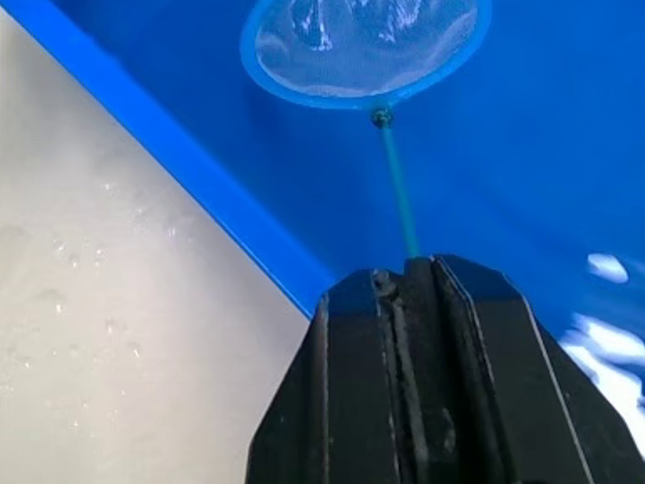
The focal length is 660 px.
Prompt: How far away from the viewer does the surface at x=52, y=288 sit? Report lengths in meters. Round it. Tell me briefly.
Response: Measured from the camera, the surface at x=52, y=288 is 0.25 meters away.

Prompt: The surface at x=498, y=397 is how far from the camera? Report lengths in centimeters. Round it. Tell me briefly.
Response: The depth of the surface at x=498, y=397 is 6 centimeters.

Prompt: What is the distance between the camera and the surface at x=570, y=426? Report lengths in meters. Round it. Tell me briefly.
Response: From the lens, the surface at x=570, y=426 is about 0.06 meters away.

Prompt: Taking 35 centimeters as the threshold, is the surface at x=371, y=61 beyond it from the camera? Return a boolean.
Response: false

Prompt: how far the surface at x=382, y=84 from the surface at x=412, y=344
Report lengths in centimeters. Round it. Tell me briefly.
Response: distance from the surface at x=382, y=84 to the surface at x=412, y=344 is roughly 13 centimeters

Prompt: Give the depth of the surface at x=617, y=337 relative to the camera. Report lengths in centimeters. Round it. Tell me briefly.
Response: The camera sees the surface at x=617, y=337 at a depth of 18 centimeters.

